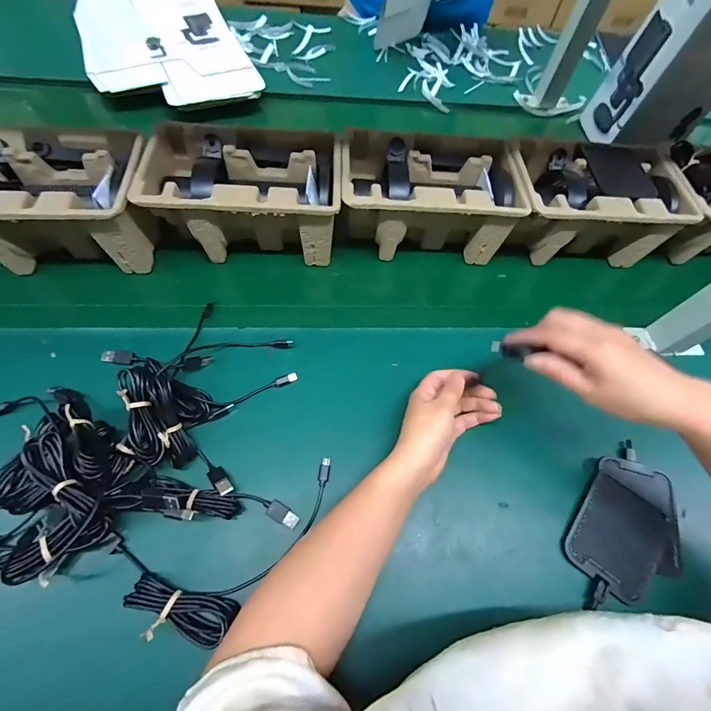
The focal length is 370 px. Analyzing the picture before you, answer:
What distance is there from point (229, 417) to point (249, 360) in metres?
0.070

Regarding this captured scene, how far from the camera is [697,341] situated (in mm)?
439

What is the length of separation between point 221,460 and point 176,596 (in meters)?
0.113

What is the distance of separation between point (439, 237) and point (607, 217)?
20.3 centimetres

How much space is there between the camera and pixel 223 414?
393 millimetres

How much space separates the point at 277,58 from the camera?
2.371 ft

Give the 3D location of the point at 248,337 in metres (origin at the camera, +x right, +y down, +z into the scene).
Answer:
(-0.127, -0.021, 0.437)

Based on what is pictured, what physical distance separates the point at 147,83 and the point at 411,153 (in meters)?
0.499

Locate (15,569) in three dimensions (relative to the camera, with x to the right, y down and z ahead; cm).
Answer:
(-27.5, 17.3, 31.0)

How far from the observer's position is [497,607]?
333 millimetres

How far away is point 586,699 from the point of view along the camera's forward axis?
195 millimetres

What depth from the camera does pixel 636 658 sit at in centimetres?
21.2

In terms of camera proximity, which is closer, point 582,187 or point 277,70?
point 582,187

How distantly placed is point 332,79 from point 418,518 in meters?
0.789

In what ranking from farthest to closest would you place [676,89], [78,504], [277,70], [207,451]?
[277,70] → [676,89] → [207,451] → [78,504]

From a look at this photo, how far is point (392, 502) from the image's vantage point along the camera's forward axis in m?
0.313

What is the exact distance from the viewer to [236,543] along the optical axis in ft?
1.139

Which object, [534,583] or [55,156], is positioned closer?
[534,583]

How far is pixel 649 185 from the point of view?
18.05 inches

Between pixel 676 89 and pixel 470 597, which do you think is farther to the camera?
pixel 676 89

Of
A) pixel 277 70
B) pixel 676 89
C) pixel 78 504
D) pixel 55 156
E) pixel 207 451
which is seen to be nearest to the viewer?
pixel 78 504

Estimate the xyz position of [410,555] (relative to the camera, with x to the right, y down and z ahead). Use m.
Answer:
(0.052, 0.186, 0.346)

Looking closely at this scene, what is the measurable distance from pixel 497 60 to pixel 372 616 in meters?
1.043
